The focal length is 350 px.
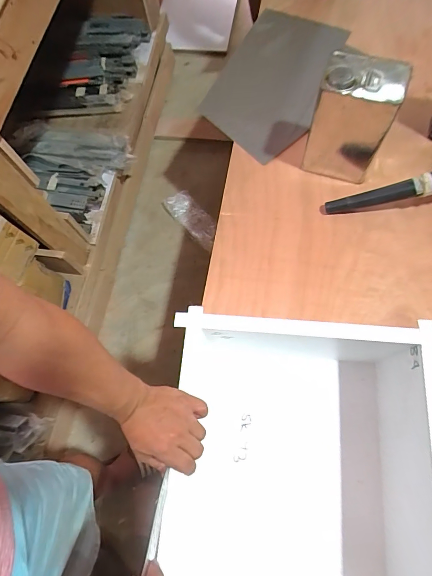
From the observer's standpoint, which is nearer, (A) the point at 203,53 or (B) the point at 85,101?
(B) the point at 85,101

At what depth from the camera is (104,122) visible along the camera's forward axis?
1317 millimetres

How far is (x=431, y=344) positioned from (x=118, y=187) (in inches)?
43.78

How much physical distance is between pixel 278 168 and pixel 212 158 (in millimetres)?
632

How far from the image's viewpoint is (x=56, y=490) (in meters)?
0.493

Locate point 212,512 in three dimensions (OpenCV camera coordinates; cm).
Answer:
(-0.6, 38.1, 60.3)

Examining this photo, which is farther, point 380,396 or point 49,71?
point 49,71

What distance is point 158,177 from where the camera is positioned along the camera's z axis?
147.6cm

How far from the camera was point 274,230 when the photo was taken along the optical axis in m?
0.836

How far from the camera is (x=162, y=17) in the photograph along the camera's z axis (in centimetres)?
152.5

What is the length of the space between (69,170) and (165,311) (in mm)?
564

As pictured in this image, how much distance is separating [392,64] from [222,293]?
54.3 centimetres

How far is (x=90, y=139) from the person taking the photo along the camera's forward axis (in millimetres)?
1203

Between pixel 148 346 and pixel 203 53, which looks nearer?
pixel 148 346

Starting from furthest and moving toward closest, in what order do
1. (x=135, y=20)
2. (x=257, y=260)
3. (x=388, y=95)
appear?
(x=135, y=20)
(x=257, y=260)
(x=388, y=95)

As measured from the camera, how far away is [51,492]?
48.0 cm

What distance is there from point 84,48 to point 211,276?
106.2 cm

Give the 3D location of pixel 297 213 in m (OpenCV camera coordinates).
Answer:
(0.195, -0.179, 0.846)

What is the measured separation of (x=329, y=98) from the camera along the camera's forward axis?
0.661 metres

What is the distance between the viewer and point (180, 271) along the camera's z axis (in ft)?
4.290

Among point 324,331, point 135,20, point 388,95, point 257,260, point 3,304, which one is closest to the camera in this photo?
point 3,304

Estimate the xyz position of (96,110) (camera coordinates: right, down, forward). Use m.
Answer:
(-0.439, -0.651, 1.294)

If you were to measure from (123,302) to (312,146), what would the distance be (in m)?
0.838
